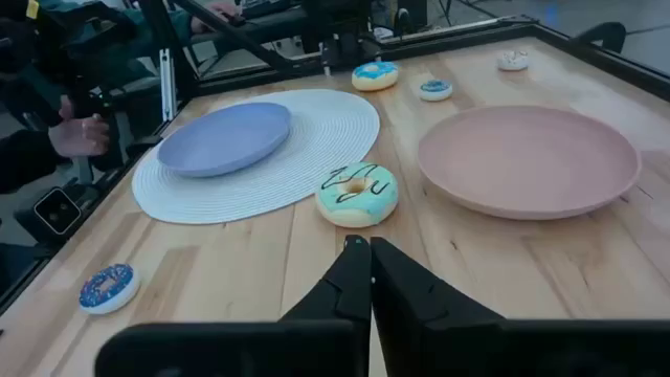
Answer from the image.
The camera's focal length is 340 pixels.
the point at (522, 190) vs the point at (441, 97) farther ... The point at (441, 97)
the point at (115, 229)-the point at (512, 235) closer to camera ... The point at (512, 235)
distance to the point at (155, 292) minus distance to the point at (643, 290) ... 3.0 in
